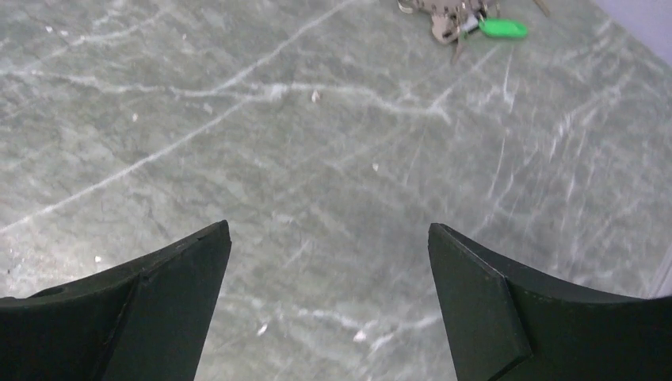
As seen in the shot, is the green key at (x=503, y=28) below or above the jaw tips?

above

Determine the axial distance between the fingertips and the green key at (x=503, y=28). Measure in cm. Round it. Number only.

23

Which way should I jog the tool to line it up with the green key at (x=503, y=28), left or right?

right

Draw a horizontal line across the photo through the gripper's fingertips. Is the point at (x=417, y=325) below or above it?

below

